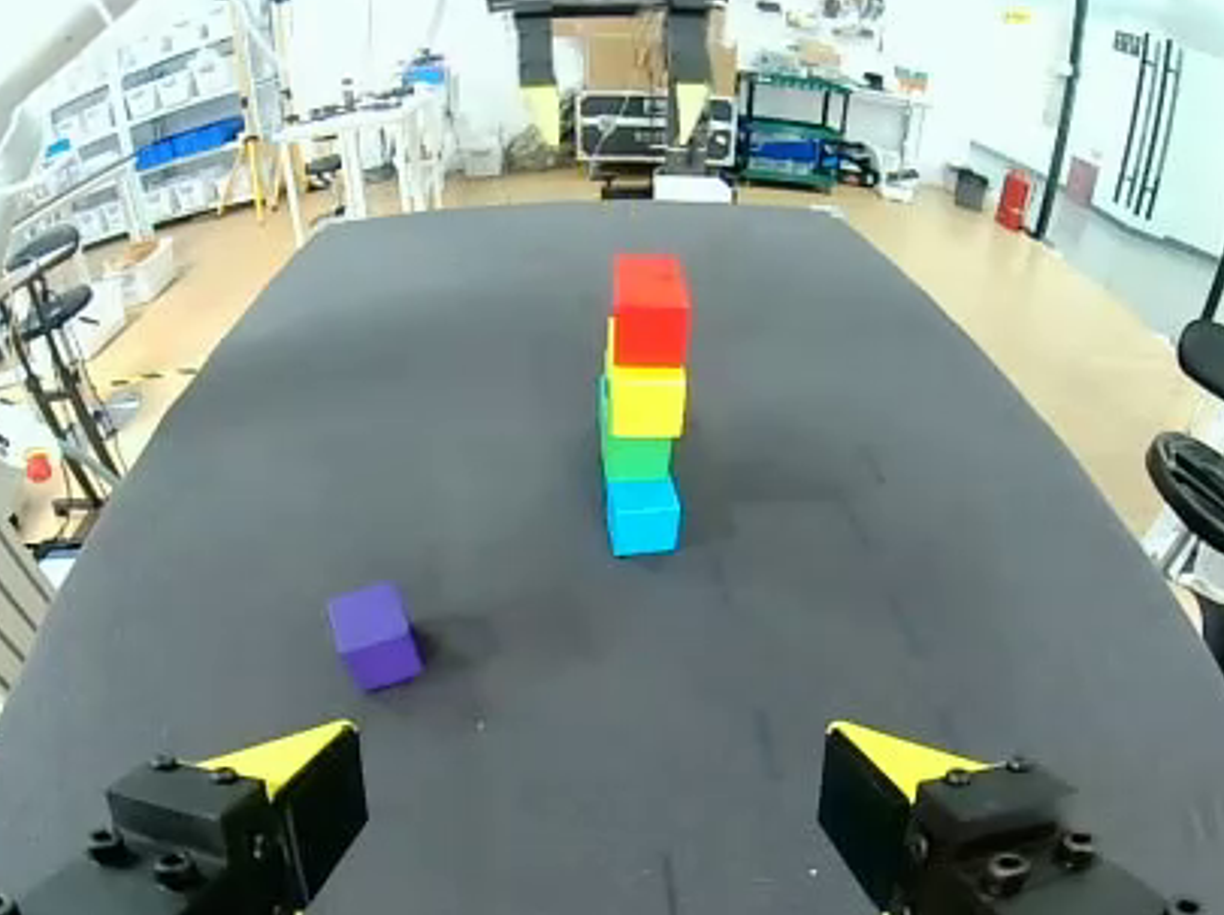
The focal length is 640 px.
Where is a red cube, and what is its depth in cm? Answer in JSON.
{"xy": [651, 291], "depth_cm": 26.1}
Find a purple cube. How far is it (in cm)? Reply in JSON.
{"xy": [376, 650], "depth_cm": 23.4}
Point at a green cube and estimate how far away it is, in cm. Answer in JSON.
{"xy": [633, 457], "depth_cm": 29.2}
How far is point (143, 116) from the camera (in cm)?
292.7
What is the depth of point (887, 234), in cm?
303.3
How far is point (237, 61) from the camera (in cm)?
283.7
